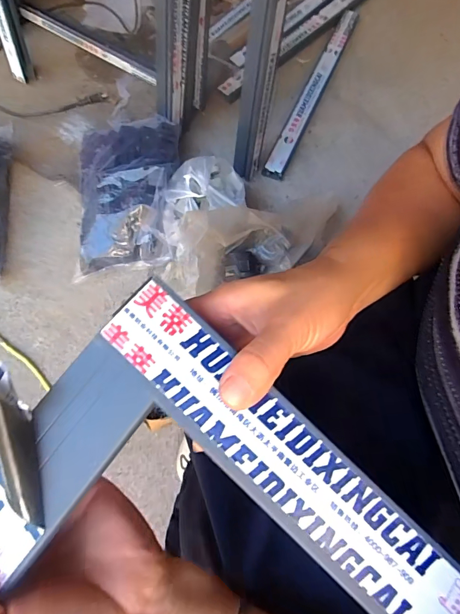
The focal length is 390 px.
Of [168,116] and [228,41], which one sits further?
[228,41]

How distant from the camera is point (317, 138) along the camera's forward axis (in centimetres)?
90.8

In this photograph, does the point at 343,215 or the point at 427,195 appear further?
the point at 343,215

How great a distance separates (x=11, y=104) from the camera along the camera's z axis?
955 mm

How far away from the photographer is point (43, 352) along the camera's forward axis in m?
0.764

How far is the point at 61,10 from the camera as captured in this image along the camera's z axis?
106.8 cm

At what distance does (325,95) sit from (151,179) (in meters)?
0.543

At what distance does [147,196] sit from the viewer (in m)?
0.737

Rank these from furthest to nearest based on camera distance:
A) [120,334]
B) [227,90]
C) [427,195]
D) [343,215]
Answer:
[227,90] > [343,215] > [427,195] > [120,334]

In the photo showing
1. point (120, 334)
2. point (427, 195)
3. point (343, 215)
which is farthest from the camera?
point (343, 215)

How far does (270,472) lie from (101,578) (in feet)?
0.339

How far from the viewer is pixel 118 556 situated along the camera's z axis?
23.4 cm

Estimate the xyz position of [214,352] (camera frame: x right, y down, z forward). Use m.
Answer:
(-0.008, 0.023, 0.227)

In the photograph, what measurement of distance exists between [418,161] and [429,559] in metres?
0.291

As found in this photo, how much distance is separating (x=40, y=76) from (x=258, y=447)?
3.856 ft

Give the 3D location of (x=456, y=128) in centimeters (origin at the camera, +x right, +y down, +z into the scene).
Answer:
(17.4, -13.9, 27.7)

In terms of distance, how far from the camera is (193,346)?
22.5 centimetres

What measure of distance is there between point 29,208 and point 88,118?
11.10 inches

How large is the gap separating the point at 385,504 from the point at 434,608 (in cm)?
5.5

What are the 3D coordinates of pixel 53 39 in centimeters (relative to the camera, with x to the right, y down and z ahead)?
(-51.5, -78.7, 102.1)

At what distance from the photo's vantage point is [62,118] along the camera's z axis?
3.101 ft

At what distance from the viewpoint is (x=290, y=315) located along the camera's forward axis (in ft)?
0.752

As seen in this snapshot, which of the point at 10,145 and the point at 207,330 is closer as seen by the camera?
the point at 207,330
